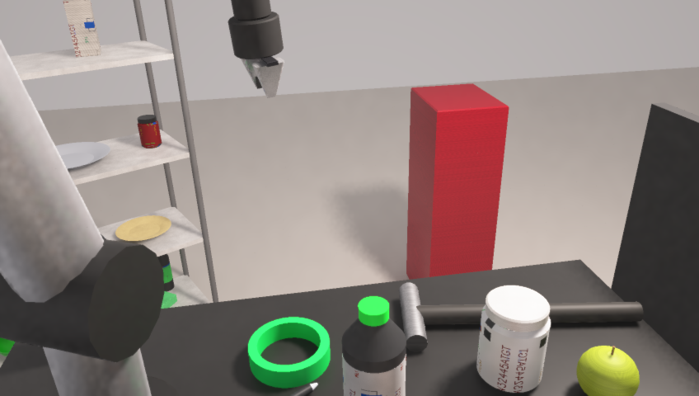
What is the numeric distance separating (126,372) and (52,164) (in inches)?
8.19

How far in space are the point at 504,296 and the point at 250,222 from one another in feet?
7.230

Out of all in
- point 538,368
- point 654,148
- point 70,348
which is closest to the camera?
point 70,348

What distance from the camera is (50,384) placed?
0.633m

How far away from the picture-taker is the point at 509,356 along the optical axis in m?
0.577

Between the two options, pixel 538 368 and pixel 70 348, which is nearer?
pixel 70 348

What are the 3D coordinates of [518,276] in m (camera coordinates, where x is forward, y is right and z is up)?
(0.807, 0.251, -0.117)

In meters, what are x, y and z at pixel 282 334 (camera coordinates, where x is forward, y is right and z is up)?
(0.691, -0.085, -0.173)

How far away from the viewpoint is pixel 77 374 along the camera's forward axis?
464 mm

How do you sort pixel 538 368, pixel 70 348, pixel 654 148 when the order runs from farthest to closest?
1. pixel 654 148
2. pixel 538 368
3. pixel 70 348

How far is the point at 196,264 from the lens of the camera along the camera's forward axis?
236.0 cm

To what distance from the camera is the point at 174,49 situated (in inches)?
63.68

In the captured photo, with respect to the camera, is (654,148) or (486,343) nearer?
(486,343)

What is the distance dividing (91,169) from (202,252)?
34.38 inches

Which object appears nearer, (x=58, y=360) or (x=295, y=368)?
(x=58, y=360)

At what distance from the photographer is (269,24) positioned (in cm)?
72.7

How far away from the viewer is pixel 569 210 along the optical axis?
2.729 meters

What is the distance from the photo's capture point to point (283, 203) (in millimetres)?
2886

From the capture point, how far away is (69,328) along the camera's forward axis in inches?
16.53

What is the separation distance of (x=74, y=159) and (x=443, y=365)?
58.48 inches

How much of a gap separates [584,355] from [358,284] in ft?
5.344

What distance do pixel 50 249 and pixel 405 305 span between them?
1.444 ft

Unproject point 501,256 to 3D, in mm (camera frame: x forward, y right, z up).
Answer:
(2360, 659, -252)
